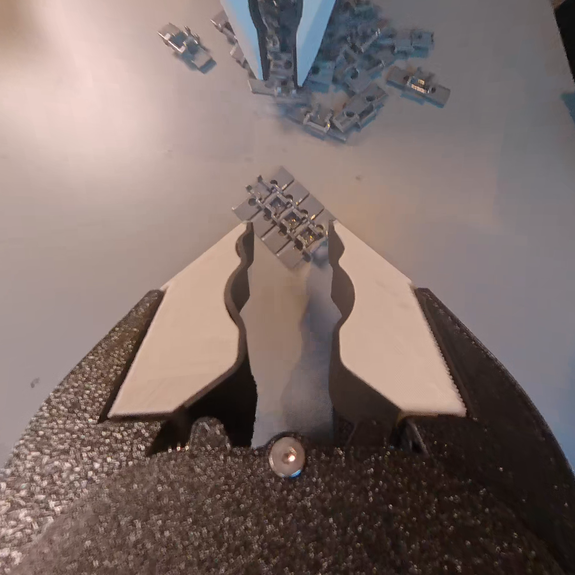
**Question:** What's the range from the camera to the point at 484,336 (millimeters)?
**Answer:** Approx. 164 mm

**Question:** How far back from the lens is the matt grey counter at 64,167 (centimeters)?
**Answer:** Approx. 17.9 cm

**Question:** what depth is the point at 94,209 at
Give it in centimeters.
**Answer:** Approx. 17.6 cm

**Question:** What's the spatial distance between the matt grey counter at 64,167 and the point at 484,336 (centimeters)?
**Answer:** Approx. 25.0 cm

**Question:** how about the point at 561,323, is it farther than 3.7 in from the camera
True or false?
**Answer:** True

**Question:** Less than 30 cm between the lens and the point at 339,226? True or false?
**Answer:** True

